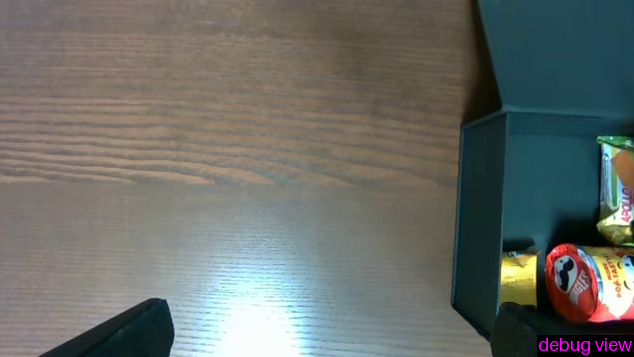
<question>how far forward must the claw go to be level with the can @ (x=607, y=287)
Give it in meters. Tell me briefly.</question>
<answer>Still 0.153 meters.</answer>
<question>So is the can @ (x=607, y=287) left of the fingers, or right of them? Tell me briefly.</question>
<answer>Right, that's it.</answer>
